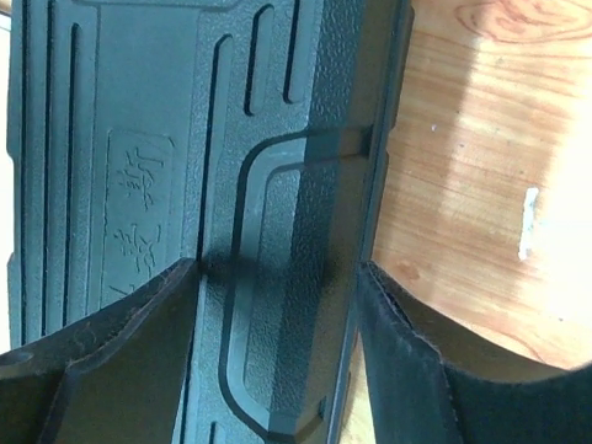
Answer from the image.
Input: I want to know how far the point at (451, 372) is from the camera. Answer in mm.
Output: Around 65 mm
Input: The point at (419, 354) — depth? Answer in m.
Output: Around 0.079 m
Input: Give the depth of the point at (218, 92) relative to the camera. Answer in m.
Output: Around 0.135 m
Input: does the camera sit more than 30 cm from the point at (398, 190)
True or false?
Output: False
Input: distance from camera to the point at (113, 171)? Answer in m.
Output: Around 0.157 m
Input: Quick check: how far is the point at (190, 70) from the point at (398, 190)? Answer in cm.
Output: Around 9.2 cm
